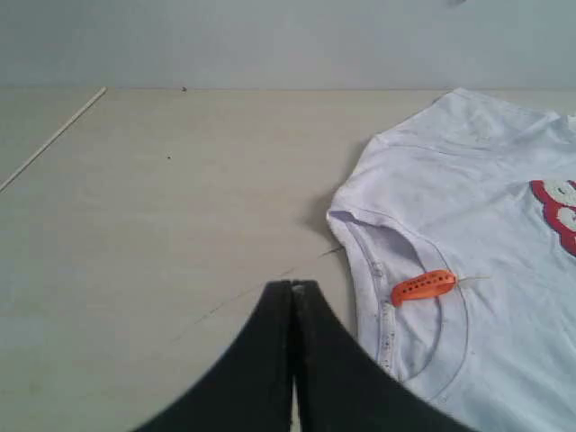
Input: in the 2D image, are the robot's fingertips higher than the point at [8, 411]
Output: Yep.
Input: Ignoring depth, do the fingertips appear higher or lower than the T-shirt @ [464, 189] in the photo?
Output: Lower.
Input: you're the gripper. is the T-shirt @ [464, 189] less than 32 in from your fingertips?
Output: Yep.
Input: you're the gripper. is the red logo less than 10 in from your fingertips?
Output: Nope.
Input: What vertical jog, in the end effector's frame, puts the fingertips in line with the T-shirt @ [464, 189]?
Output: Down 3.1 in.
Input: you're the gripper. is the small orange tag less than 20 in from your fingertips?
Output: Yep.
